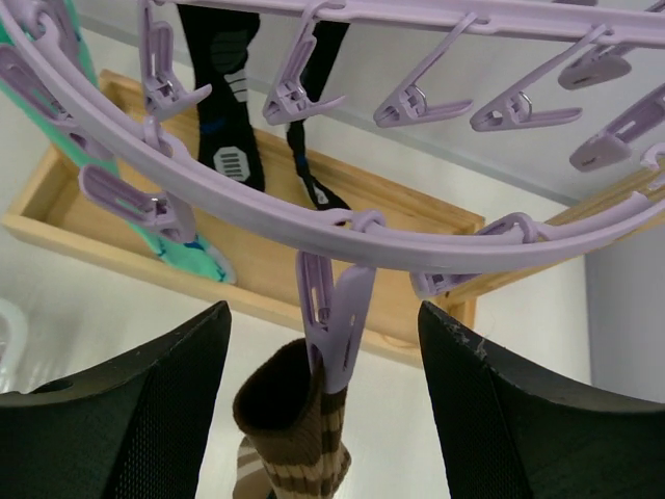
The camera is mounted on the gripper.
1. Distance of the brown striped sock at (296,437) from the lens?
164 millimetres.
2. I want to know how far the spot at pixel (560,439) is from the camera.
58 millimetres.
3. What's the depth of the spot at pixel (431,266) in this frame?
121 millimetres.
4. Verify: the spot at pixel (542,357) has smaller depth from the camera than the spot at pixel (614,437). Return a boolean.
False
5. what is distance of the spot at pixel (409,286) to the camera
590 millimetres.
